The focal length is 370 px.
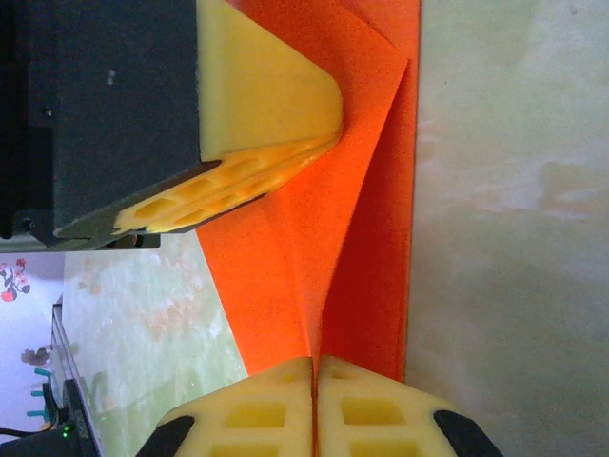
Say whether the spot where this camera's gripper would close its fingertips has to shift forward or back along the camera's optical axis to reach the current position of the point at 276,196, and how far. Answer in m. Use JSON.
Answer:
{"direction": "forward", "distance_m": 0.029}

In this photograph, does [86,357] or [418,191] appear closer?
[418,191]

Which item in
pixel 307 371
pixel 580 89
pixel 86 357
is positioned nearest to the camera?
pixel 580 89

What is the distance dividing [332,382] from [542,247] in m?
0.047

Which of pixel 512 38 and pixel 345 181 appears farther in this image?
pixel 345 181

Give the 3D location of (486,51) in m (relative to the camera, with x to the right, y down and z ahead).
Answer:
(0.035, -0.035, 0.072)

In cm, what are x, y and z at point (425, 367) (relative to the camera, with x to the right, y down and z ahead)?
(2.6, 3.0, 8.1)

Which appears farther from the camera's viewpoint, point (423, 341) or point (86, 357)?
point (86, 357)

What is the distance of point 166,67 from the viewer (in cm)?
7.3

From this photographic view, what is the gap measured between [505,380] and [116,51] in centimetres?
9.9

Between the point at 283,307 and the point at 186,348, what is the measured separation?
8.8 centimetres

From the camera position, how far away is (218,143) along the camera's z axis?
0.240 ft

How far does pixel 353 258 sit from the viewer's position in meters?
0.095

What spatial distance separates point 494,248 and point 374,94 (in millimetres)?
46

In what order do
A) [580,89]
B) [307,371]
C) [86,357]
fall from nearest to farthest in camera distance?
1. [580,89]
2. [307,371]
3. [86,357]

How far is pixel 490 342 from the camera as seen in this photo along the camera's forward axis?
0.230 feet

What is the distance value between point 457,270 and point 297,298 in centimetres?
5.2

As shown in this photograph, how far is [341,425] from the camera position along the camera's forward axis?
61 millimetres

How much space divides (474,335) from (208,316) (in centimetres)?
11.9

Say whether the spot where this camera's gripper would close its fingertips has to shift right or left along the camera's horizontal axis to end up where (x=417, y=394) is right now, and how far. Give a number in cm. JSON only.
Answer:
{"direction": "right", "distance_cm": 1.9}

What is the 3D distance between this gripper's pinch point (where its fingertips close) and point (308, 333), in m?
0.014

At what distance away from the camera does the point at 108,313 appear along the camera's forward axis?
0.311 meters

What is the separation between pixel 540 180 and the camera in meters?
0.064

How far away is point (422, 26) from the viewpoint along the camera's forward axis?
0.273 feet

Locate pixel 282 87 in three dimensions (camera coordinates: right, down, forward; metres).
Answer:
(-0.006, -0.032, 0.083)

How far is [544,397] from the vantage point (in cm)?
6.3

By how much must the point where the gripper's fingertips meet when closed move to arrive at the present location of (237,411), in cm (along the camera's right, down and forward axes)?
(-1.5, -0.2, -2.3)
